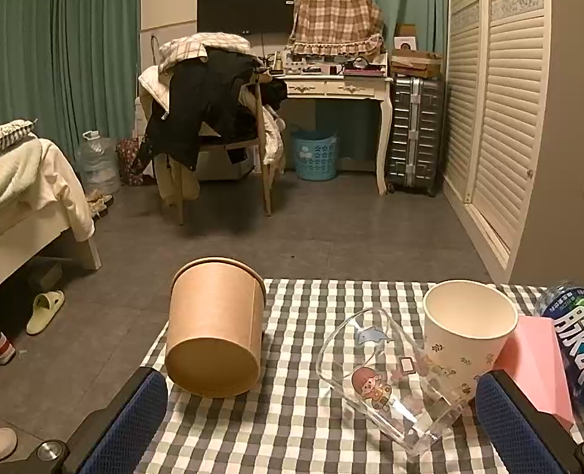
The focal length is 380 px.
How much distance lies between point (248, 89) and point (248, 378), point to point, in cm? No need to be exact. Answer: Taking depth into account, point (248, 89) and point (248, 378) are 157 centimetres apart.
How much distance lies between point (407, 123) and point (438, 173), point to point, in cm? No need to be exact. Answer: Taking depth into account, point (407, 123) and point (438, 173) are 45 centimetres apart.
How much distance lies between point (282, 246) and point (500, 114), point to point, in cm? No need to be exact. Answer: Taking depth into account, point (282, 246) and point (500, 114) are 110 centimetres apart.
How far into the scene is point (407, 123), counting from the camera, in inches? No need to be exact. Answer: Point (407, 123) sits 78 inches from the camera.
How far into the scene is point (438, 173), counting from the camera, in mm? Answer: In this image, the depth of point (438, 173) is roughly 2239 millimetres.
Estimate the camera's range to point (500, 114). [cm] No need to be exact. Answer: The distance from the camera to point (500, 114) is 134 centimetres.
